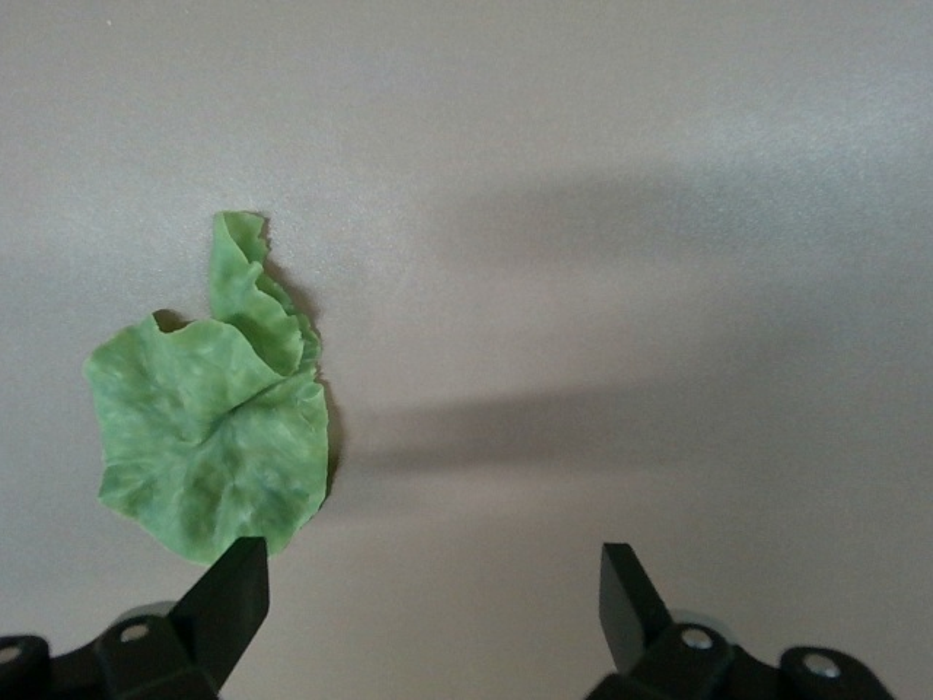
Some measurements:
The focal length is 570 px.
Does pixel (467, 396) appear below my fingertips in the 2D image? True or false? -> False.
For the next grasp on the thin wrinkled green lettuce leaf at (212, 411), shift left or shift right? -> Horizontally, the thin wrinkled green lettuce leaf at (212, 411) is offset from the gripper to the left.
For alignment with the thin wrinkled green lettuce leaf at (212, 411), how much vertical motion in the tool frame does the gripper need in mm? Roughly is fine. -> Viewed through the wrist-mounted camera, the thin wrinkled green lettuce leaf at (212, 411) is displaced vertically from the gripper's boresight by 35 millimeters up.
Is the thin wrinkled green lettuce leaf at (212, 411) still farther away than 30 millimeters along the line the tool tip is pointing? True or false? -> True.
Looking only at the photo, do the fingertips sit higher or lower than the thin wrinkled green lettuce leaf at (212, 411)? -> In the photo, the fingertips appear lower than the thin wrinkled green lettuce leaf at (212, 411).
